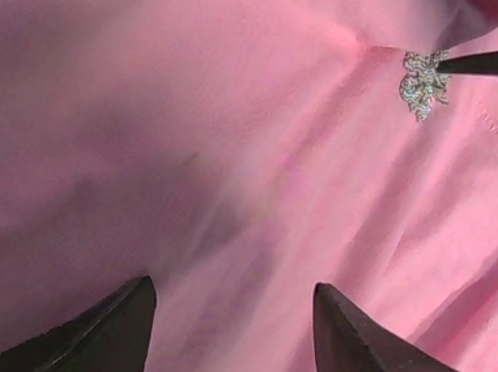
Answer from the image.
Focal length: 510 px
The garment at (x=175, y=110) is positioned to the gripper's left.
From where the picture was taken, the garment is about 5.6 inches away.
